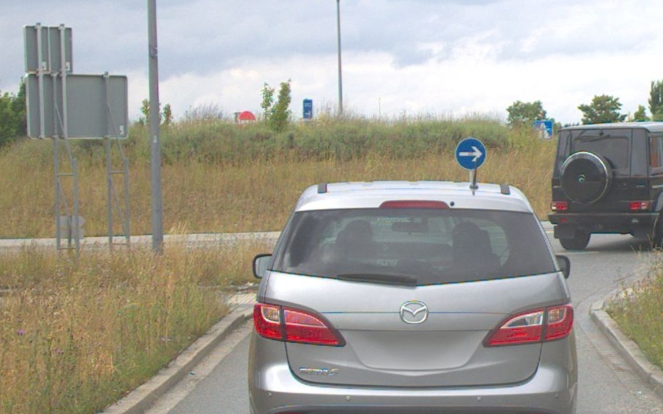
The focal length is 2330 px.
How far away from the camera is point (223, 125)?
49707 millimetres

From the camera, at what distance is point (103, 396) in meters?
15.4

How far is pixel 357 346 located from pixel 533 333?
89cm

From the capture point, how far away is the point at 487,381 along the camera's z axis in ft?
38.1

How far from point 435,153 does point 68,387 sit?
117 feet

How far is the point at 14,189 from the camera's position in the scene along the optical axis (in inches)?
1881

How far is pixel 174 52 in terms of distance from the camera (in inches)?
1230

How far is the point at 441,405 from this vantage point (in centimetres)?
1149

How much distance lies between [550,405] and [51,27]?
21242 millimetres

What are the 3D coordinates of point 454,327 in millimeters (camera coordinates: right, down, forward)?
(611, 594, 11545)

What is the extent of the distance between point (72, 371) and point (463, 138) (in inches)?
1433

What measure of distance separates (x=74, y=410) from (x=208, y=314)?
7.06 metres

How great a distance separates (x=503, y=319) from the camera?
11.6 metres

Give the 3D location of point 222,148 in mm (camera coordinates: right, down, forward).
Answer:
(-2306, -1230, 49326)

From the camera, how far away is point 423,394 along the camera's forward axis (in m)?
11.6

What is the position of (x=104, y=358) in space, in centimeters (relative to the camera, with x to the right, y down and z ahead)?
(-160, 106, 1647)

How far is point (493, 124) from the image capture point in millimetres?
51889

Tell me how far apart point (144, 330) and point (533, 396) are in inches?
319
